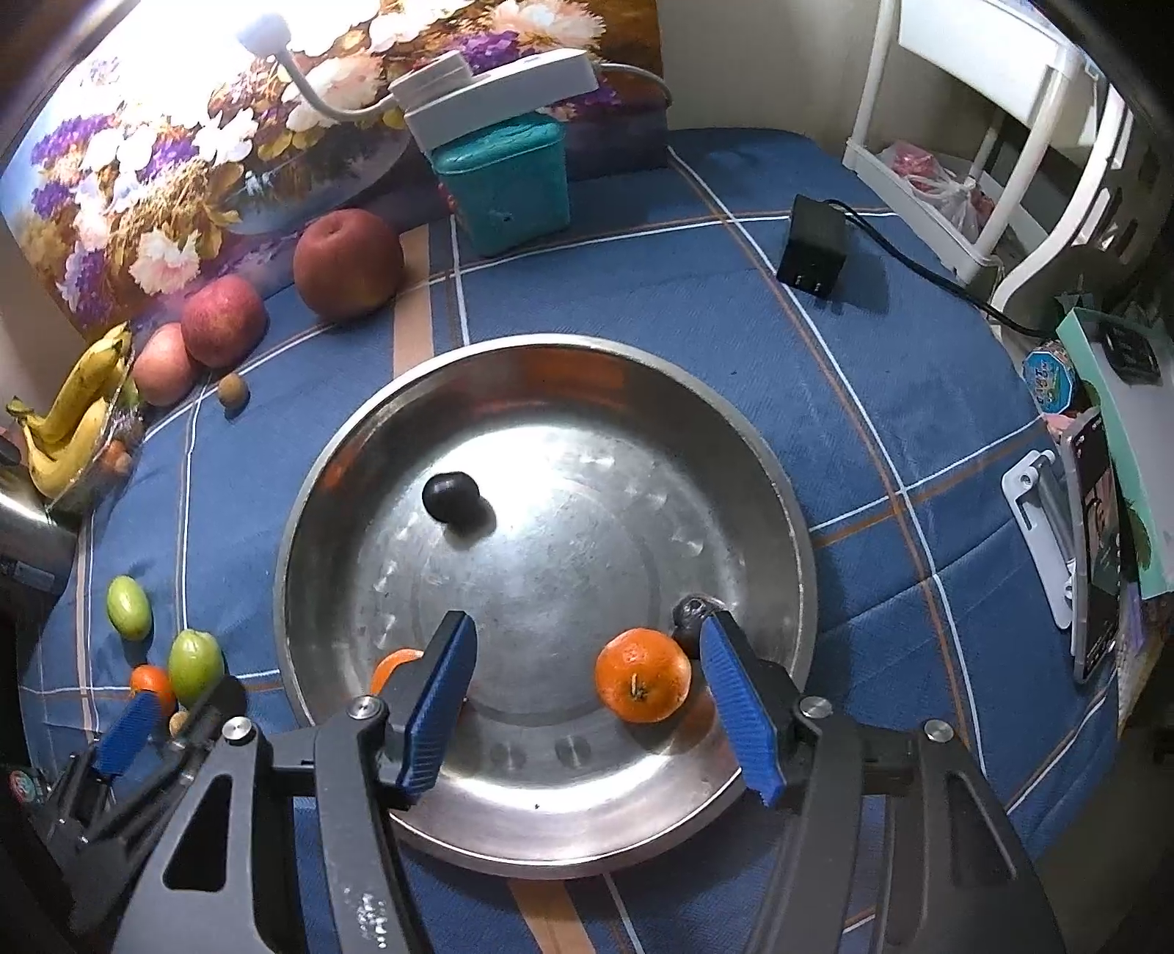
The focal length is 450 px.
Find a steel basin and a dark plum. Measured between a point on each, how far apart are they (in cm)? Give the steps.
Steel basin: pixel (764, 470), depth ≈ 17.0 cm
Dark plum: pixel (450, 497), depth ≈ 19.1 cm
Gap in the image plane ≈ 13.1 cm
Depth gap = 19.1 - 17.0 = 2.1 cm
Straight-line distance = √(gap in the image plane² + depth gap²) = √(13.1² + 2.1²) = 13.3 cm
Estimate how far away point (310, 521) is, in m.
0.184
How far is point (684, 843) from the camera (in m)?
0.150
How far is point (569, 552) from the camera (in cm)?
19.9
